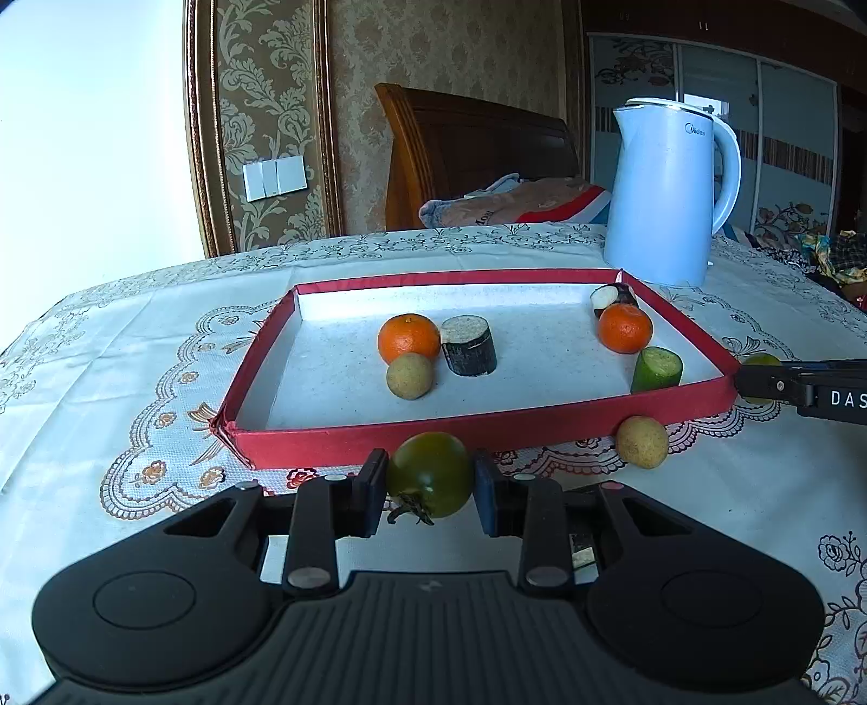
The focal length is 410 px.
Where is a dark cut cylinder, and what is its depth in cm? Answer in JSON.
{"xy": [465, 336], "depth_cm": 26.2}
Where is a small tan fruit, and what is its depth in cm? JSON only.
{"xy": [411, 373], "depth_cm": 24.2}
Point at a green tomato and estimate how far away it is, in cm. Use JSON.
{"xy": [432, 468], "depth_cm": 13.5}
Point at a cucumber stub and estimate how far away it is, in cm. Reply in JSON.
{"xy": [657, 365], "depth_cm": 22.8}
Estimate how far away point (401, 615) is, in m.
0.05
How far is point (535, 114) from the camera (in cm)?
191.8
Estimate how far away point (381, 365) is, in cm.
29.0
